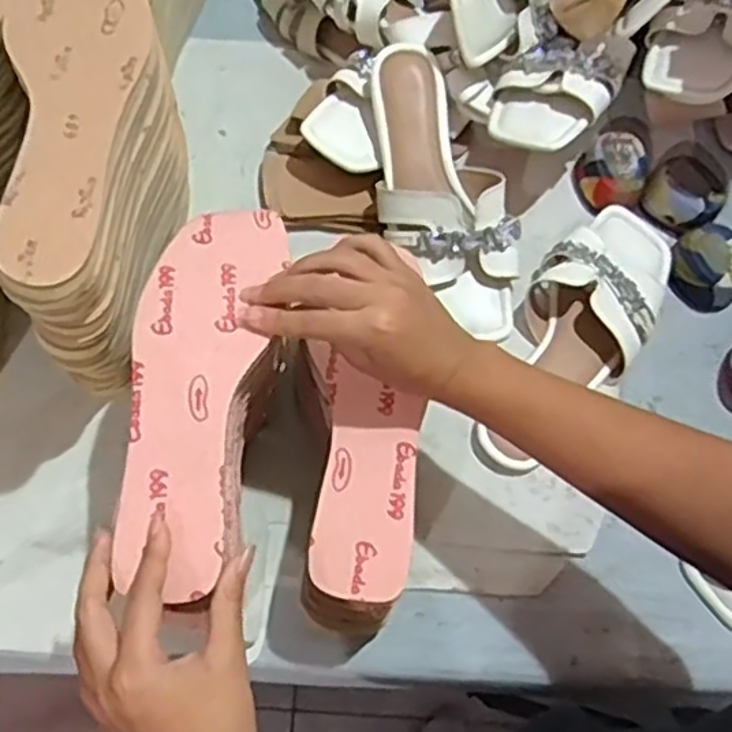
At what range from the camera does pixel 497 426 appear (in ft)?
1.499

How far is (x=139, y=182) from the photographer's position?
0.492 m

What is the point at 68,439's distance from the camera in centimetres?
55.6

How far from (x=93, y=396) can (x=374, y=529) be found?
24.2 centimetres

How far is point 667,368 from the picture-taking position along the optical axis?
617 mm

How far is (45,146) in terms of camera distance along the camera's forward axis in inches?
16.55

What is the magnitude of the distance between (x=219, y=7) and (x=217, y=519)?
0.561m

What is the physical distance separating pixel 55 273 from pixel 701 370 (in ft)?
1.549

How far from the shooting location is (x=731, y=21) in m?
0.605

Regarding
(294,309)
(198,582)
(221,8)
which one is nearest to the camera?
(198,582)

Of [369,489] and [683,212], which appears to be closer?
[369,489]

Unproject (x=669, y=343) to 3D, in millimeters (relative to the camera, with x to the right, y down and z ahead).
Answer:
(235, -17, 625)

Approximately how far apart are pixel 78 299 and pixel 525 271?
1.205 ft

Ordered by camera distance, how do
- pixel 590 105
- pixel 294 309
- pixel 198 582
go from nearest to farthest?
pixel 198 582
pixel 294 309
pixel 590 105

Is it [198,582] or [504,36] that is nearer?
[198,582]

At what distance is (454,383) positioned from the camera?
45.8cm

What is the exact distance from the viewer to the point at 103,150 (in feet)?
1.394

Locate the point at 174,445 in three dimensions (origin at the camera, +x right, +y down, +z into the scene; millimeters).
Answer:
(-103, 43, 419)

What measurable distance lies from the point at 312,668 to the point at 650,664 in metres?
0.221

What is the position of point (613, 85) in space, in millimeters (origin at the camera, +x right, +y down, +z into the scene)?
(187, -213, 611)

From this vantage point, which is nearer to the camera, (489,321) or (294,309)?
(294,309)

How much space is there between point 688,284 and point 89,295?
1.515 ft

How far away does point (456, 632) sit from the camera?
53.0cm
